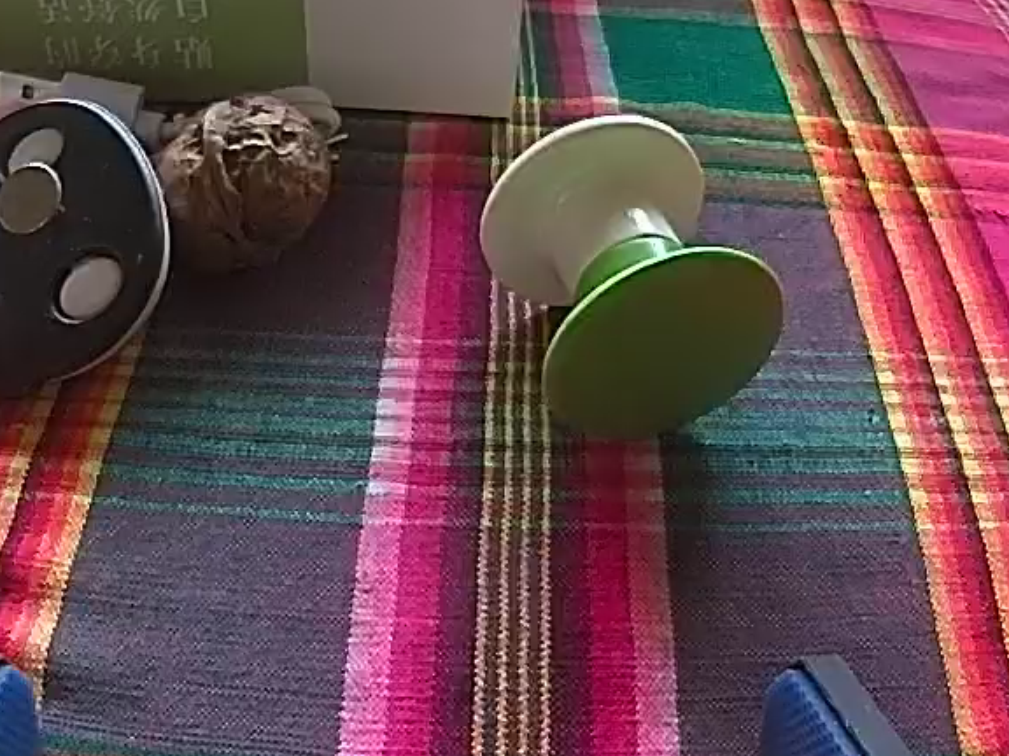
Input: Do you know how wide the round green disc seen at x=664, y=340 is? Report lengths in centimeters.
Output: 3.3
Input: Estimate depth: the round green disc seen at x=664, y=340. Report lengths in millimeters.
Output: 131
